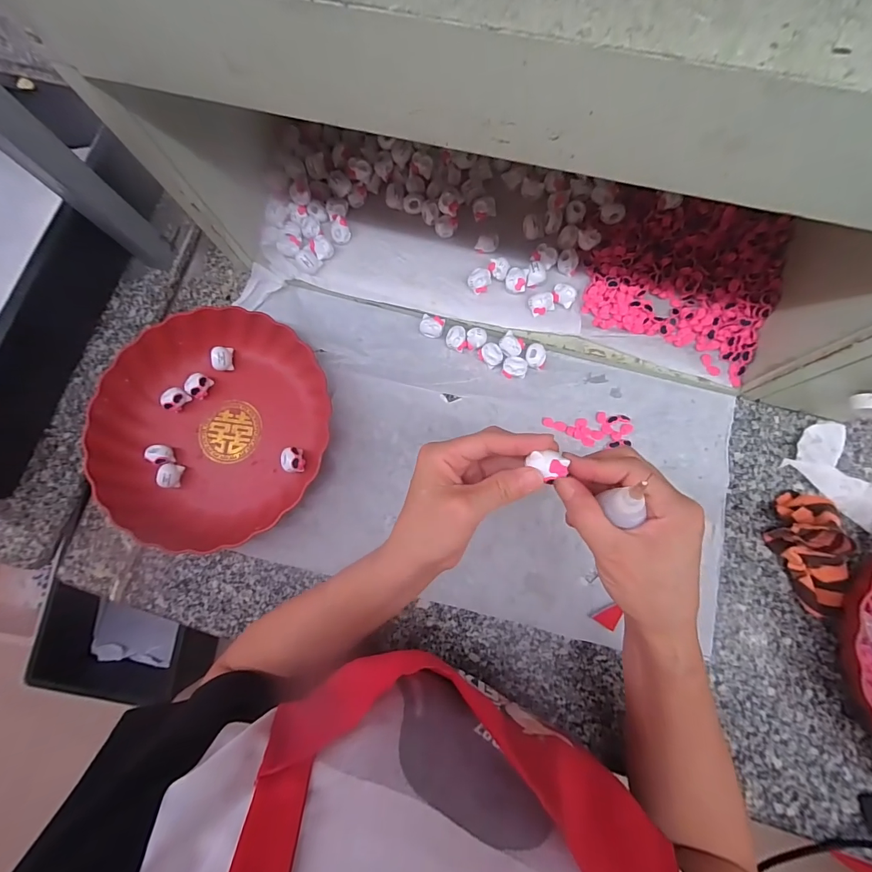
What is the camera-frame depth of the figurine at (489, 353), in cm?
43.1
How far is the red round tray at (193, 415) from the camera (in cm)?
41.9
